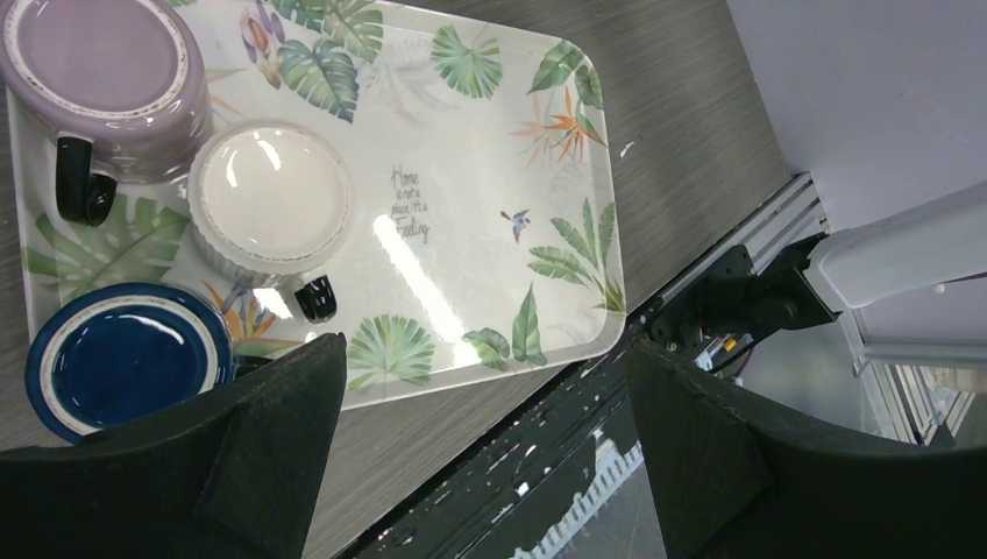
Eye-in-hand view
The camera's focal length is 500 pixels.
the blue mug left or right of hand:
left
the leaf-print tray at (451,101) offset from the fingertips along pointing direction (millimetres):
312
required lateral move for the leaf-print tray:
left
fingers to the blue mug forward along the gripper's pointing direction (millimetres):
46
